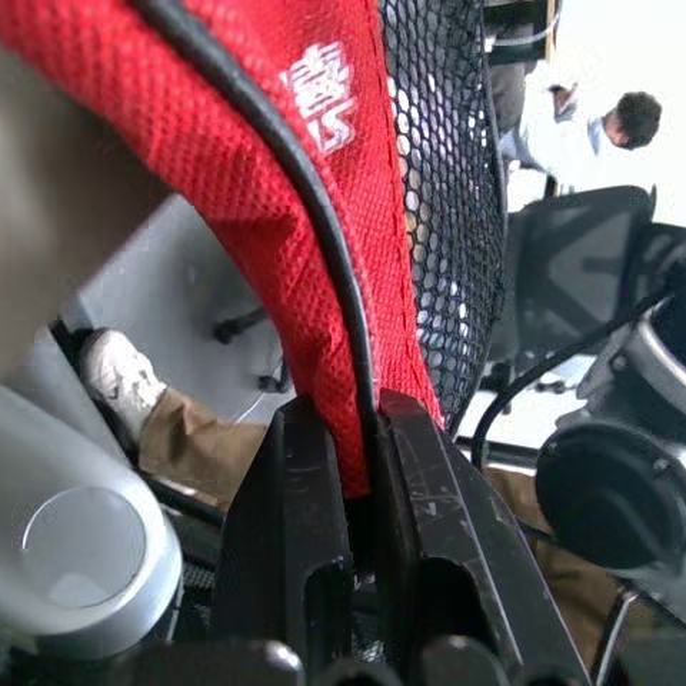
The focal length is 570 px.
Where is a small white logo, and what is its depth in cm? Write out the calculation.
Location: (319, 79)
Edges: (305, 50), (351, 137)
Size in pixels = √((351 − 305)² + (137 − 50)²) = 98 px
Physical size ≈ 2.0 cm
Depth = focal length × physical size / size in pixels = 570 × 2.0 / 98 = 11.6 cm
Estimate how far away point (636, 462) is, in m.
0.221
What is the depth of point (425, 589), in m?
0.062
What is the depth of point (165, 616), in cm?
28.4
